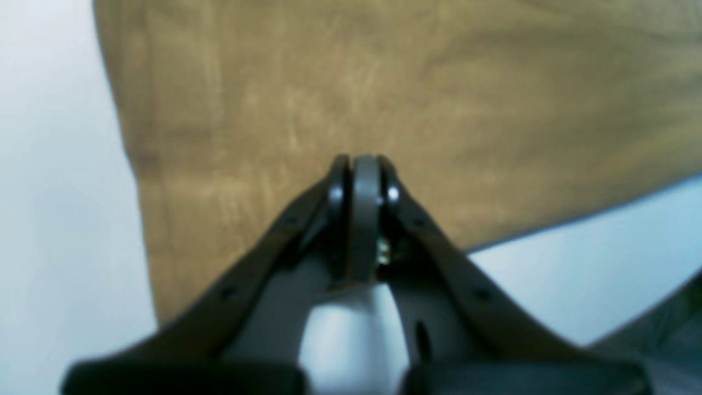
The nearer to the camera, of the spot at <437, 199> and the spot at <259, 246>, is the spot at <259, 246>.
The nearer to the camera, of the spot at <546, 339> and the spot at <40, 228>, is the spot at <546, 339>.
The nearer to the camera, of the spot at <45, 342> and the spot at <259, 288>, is the spot at <259, 288>.
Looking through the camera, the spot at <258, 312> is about 6.1cm away.
